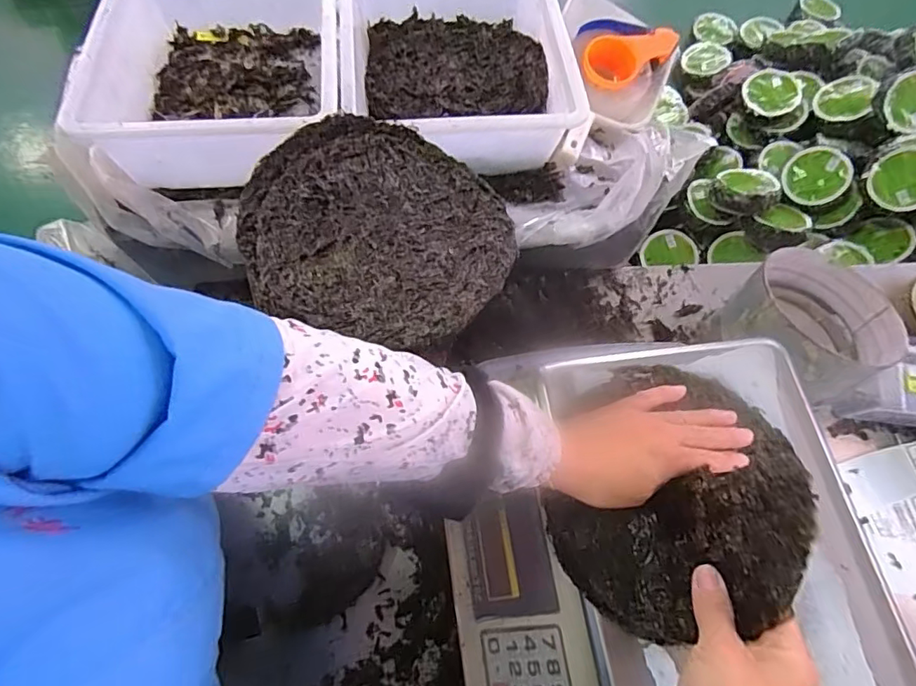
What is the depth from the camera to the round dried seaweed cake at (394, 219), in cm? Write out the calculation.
Opposite edges: (236, 233), (515, 233)
Physical size parallel to the image plane ~ 22.6 cm
Size in the image = 515 - 236 = 279 px
Focal length ~ 540 px
Depth = focal length * physical size / size in the image = 540 * 22.6 / 279 = 43.7 cm
